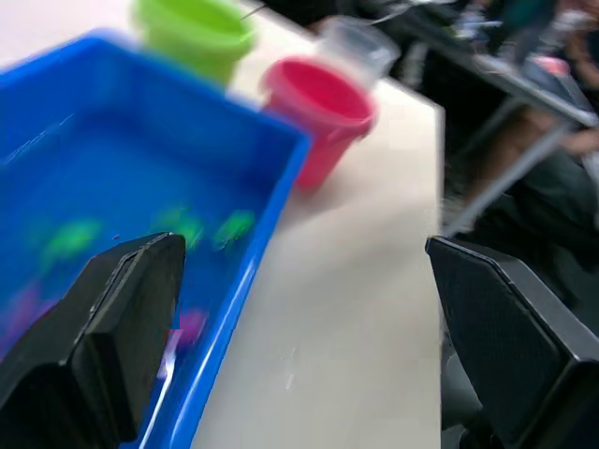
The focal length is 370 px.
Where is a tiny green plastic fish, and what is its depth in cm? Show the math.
Position in the image: (238, 224)
Endpoints: (224, 221), (241, 237)
Size in the image = √((241 − 224)² + (237 − 221)²) = 23 px
True size ≈ 1.8 cm
Distance = focal length × true size ÷ size in the image = 370 × 1.8 ÷ 23 = 29.0 cm
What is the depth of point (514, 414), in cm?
6.5
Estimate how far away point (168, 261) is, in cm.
8.3
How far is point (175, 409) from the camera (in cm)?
14.6
